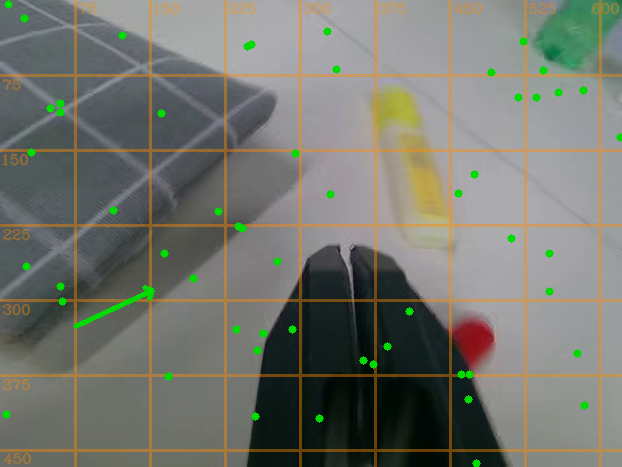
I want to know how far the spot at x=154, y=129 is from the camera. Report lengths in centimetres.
14.4

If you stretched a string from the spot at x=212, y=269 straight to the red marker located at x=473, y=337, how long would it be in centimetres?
10.1

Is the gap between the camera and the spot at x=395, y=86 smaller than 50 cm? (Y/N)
Y.

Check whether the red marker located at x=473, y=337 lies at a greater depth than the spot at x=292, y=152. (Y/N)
N.

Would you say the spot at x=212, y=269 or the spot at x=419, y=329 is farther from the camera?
spot at x=212, y=269

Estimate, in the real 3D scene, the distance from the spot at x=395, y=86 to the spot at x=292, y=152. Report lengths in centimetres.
13.0

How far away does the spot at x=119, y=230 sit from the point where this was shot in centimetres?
12.3

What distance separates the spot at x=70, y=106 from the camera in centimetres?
14.2

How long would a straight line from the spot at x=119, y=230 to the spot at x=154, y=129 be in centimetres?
4.4

